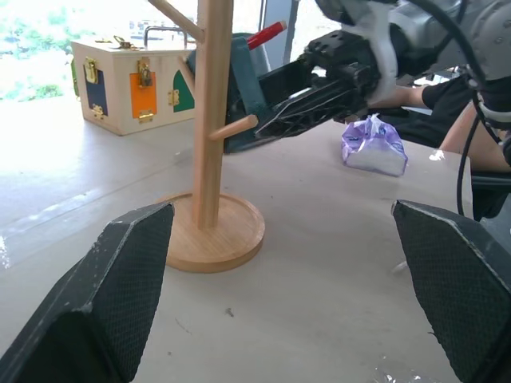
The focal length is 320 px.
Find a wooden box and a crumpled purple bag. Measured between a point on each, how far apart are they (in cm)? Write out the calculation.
Wooden box: at (128, 84), depth ~ 47.7 cm
Crumpled purple bag: at (373, 146), depth ~ 47.8 cm
Offset across the image ~ 38.3 cm
Depth offset = 47.8 - 47.7 = 0.1 cm
Distance = sqrt(offset across the image**2 + depth offset**2) = sqrt(38.3**2 + 0.1**2) = 38.3 cm
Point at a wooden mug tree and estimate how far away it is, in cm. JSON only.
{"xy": [211, 136], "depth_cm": 24.6}
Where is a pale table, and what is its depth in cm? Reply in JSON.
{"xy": [320, 264], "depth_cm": 29.1}
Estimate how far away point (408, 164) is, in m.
0.539
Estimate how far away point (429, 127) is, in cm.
90.8
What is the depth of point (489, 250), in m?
0.064
